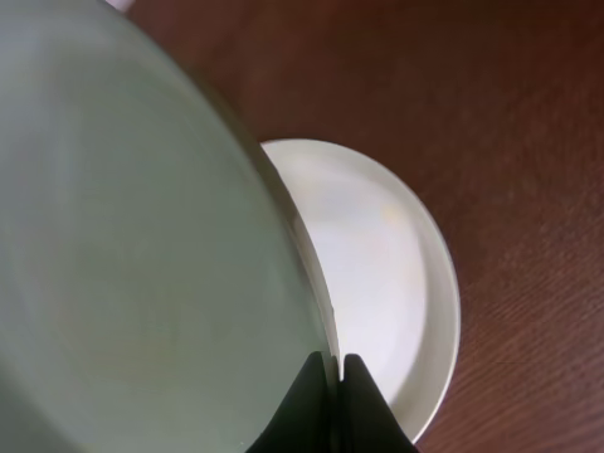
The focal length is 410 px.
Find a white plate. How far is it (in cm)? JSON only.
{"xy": [378, 239], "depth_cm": 21.8}
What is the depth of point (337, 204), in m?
0.228
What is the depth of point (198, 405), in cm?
11.5
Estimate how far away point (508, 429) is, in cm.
19.1
